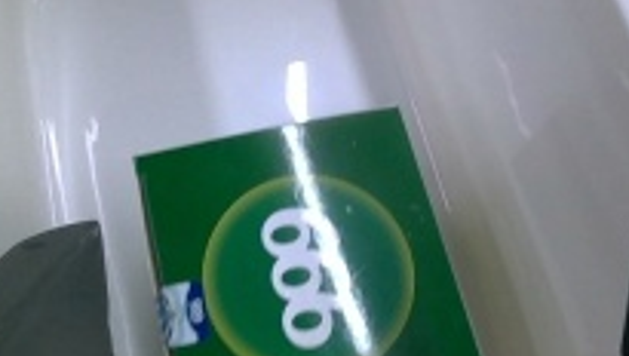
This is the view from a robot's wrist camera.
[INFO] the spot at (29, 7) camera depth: 0.281 m
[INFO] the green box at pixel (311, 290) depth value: 0.167 m
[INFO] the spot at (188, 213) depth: 0.175 m
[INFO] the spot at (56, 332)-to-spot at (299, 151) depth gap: 0.102 m
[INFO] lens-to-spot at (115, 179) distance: 0.259 m
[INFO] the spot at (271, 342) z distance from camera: 0.162 m
